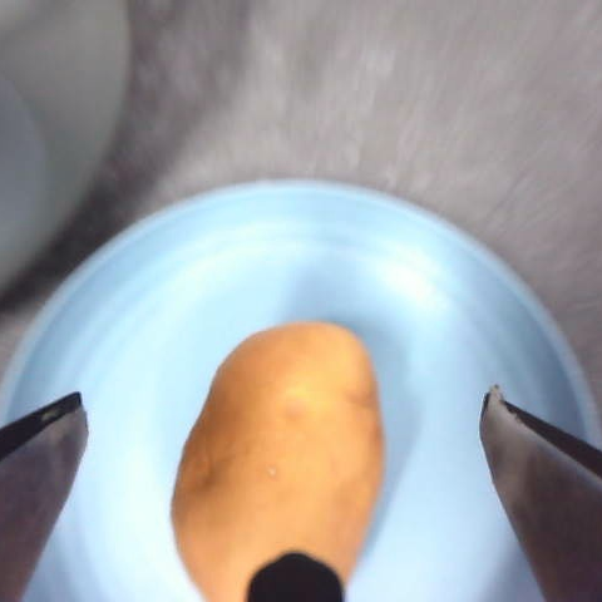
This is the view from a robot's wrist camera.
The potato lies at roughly one hundred fifty-three millimetres from the camera.
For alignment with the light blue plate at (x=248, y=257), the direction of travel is left.
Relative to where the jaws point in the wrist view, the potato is twenty-six millimetres down.
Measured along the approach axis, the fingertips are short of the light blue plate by one hundred three millimetres.
